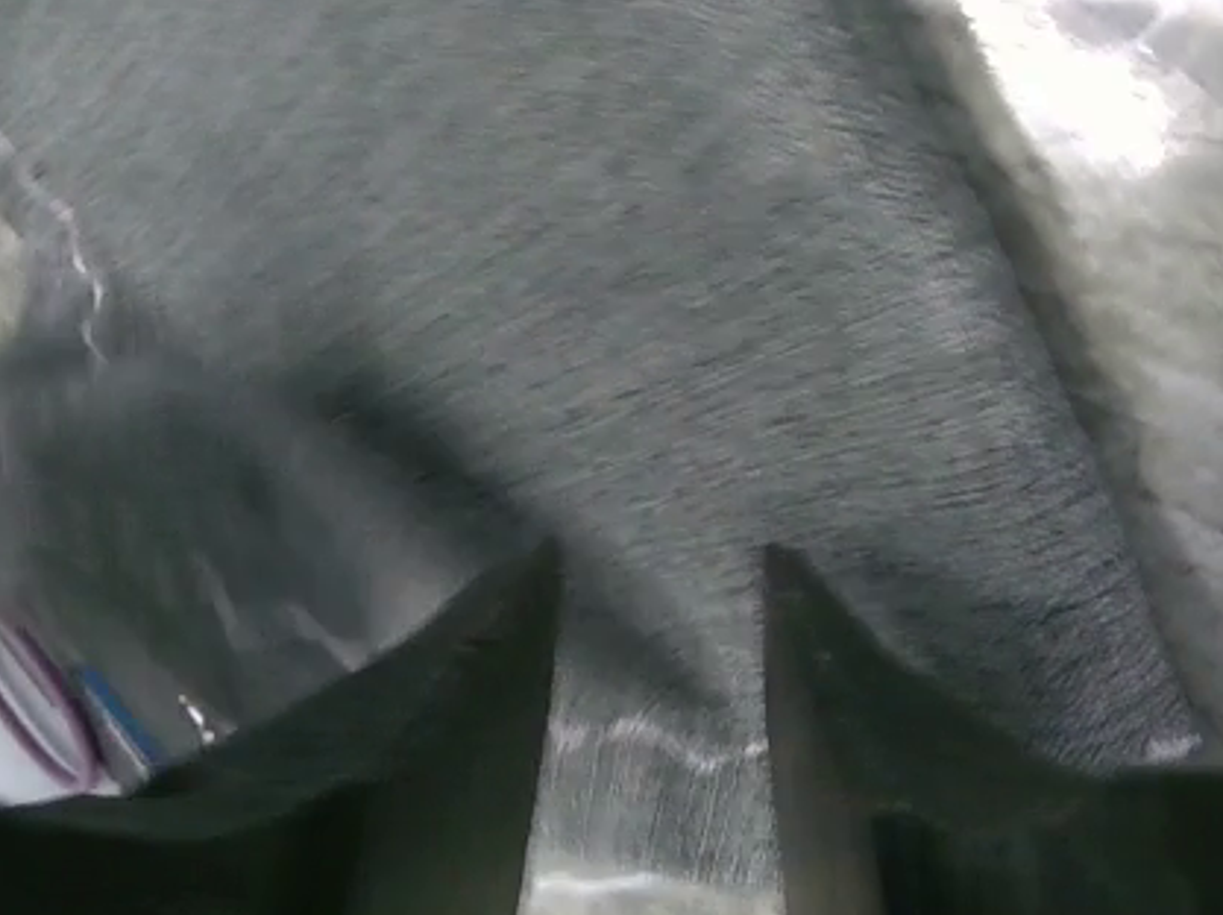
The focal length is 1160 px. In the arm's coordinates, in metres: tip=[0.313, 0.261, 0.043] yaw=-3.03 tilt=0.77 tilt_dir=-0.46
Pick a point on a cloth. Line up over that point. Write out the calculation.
Cloth: at (453, 83)
Where the gripper would land: (772, 494)
Error right in the picture: about -0.061 m
Error up in the picture: about 0.050 m
Picture right, in the arm's axes = (cos(yaw), sin(yaw)) = (cos(-3.03), sin(-3.03)) = (-0.994, -0.111)
Picture up, in the arm's axes = (-sin(yaw), cos(yaw)) = (0.111, -0.994)
Move = error right * picture right + error up * picture up = -0.061 * (-0.994, -0.111) + 0.050 * (0.111, -0.994) = (0.066, -0.043) m
New position = tip + move = (0.313, 0.261) + (0.066, -0.043) = (0.379, 0.218) m
Distance to move = sqrt(0.066^2 + (-0.043)^2) = 0.079 m
Already lined up (within 0.02 m)? 0.079 >= 0.02, so no
